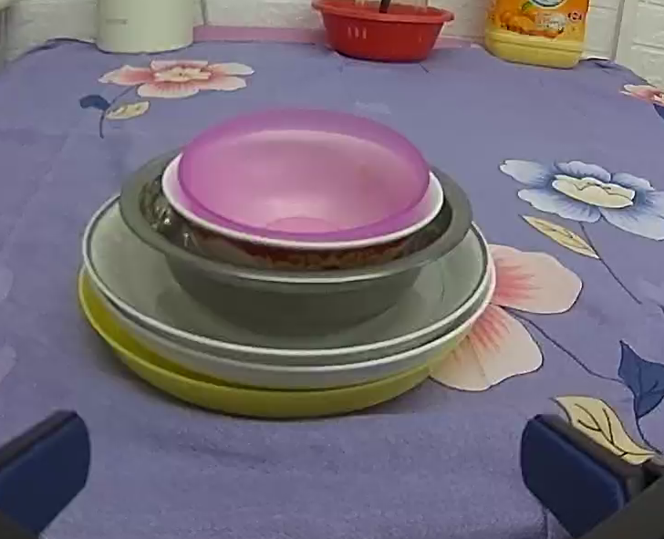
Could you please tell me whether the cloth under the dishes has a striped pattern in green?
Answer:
The cloth is actually purple with a floral pattern, not green stripes.
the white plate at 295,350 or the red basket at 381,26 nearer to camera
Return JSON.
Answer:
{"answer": "white plate"}
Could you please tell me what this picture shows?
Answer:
A stack of bowls and plates sits on a flowered cloth between two gripper fingers, with a few containers in the background.
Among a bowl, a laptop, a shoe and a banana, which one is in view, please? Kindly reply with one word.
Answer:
Bowl
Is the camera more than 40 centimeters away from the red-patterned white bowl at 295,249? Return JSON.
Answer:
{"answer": false}
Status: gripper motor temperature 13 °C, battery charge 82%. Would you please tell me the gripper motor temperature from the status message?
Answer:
The gripper motor temperature is 13 °C.
